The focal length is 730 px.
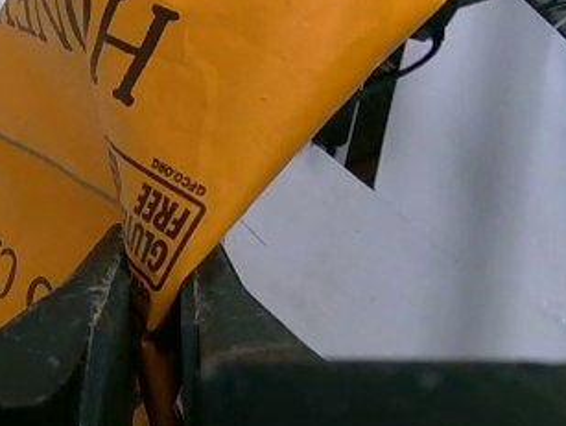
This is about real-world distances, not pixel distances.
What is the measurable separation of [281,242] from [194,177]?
0.378 metres

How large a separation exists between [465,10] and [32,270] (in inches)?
25.85

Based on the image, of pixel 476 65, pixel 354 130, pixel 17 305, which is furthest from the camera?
pixel 476 65

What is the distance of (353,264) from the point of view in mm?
529

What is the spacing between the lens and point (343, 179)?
54.9cm

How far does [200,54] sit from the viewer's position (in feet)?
0.383

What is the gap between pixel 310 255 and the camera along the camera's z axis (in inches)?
19.85

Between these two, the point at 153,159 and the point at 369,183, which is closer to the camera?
the point at 153,159

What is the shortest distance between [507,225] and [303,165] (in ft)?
0.782

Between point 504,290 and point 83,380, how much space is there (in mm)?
604

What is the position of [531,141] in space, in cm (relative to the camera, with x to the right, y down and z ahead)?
(24.2, -7.2, 74.0)

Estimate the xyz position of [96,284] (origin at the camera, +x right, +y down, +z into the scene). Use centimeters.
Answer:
(-2.8, 1.1, 10.6)

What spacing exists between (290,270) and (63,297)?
0.391 meters

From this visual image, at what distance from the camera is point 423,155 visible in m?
0.621

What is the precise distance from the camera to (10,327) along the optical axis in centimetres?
8.9

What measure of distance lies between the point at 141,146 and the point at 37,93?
0.051m

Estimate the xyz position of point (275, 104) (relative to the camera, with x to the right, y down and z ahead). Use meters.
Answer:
(-0.001, -0.017, 0.113)

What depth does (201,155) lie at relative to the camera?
11.3cm

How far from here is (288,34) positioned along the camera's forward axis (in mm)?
114

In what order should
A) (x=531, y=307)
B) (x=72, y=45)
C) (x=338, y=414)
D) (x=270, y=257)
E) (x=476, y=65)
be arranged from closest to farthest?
1. (x=338, y=414)
2. (x=72, y=45)
3. (x=270, y=257)
4. (x=531, y=307)
5. (x=476, y=65)

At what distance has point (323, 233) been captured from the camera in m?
0.518

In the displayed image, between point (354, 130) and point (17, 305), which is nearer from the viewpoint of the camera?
point (17, 305)

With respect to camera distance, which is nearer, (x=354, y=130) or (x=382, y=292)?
(x=382, y=292)
